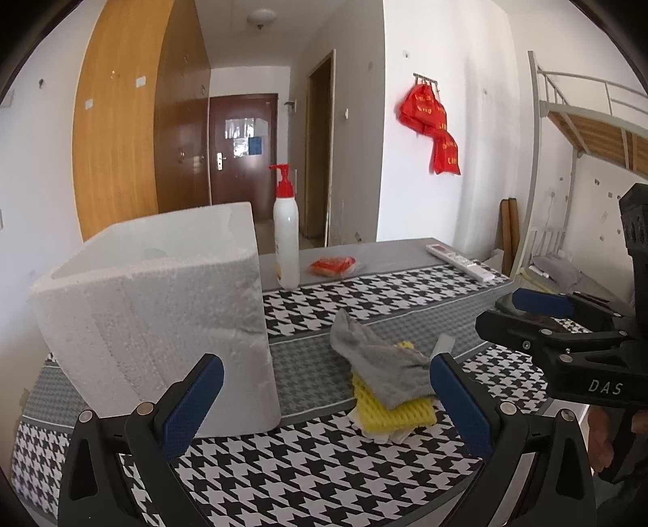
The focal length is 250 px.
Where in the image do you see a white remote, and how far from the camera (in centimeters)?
[459, 261], 49.6 centimeters

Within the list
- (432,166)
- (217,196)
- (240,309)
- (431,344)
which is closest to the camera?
(240,309)

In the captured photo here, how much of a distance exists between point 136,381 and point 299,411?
0.14 m

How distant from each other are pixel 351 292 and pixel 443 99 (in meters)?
1.64

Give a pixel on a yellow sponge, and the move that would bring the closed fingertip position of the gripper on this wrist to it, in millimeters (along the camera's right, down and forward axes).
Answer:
[394, 414], offset (57, 74, 49)

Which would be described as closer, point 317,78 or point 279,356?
point 279,356

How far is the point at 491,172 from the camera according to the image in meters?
1.59

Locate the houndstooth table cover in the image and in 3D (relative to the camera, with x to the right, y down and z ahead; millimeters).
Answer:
(324, 465), at (-1, 147, 161)

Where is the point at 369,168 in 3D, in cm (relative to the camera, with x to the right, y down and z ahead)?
(27.3, -71.9, 144.2)

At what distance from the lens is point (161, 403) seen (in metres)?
0.07

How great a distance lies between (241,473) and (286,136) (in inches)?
155.99

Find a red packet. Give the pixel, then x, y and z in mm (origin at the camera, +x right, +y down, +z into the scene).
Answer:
(333, 266), at (14, -29, 446)

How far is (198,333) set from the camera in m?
0.12

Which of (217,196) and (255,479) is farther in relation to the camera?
(217,196)

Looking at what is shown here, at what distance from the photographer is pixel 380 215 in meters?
1.45

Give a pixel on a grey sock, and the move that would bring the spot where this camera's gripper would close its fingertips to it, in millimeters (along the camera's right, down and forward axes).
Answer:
[380,365], offset (53, 45, 98)

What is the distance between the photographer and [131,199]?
3.261 ft

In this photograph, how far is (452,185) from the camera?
1.52m

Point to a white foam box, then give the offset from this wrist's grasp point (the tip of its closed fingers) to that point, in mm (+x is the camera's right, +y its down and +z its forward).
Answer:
(161,307), offset (-85, -21, -21)

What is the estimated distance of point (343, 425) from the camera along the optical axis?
19.6 cm

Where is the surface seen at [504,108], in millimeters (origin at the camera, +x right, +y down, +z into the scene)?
(1557, -1519, 1340)

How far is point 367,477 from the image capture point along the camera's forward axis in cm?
15.0

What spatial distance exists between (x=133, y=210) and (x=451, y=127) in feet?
6.70
